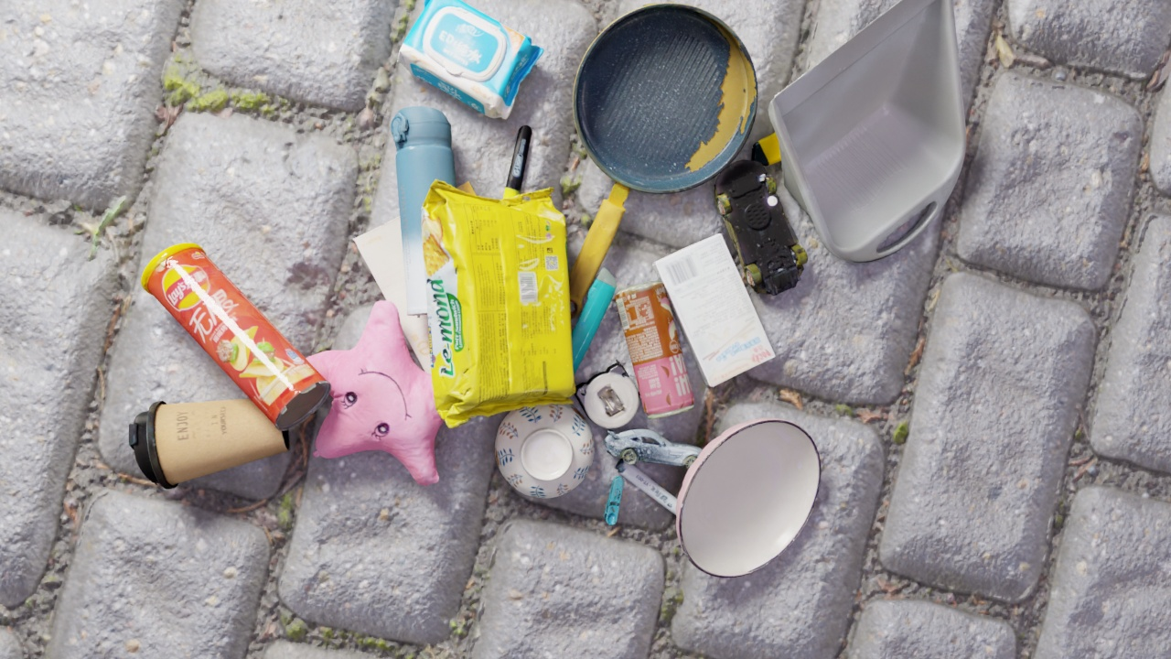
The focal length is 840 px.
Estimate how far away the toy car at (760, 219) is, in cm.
95.4
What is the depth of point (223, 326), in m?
0.833
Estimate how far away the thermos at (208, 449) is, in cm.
88.5
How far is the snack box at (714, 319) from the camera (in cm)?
95.9
